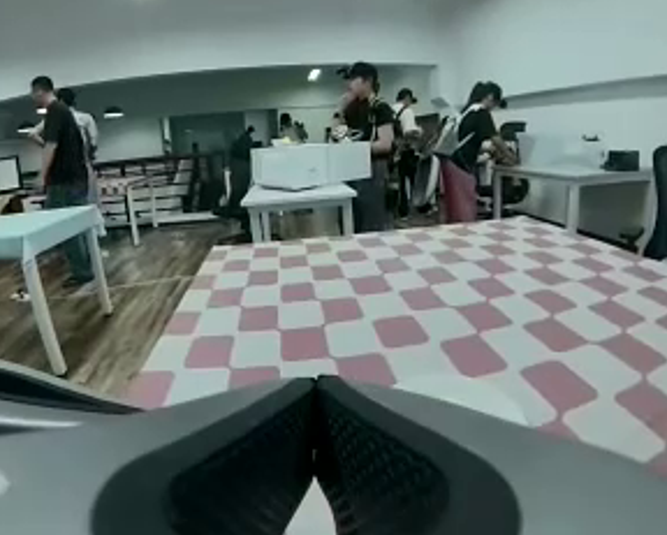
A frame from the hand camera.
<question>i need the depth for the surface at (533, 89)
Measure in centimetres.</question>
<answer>Approx. 308.6cm</answer>
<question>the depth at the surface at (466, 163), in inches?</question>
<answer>Approx. 101.9in</answer>
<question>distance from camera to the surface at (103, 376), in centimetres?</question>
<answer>Approx. 152.7cm</answer>
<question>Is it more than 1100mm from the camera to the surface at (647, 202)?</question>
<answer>Yes</answer>
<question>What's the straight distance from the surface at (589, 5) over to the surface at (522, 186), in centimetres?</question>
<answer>Approx. 182.4cm</answer>
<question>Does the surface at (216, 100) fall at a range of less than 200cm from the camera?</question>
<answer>No</answer>
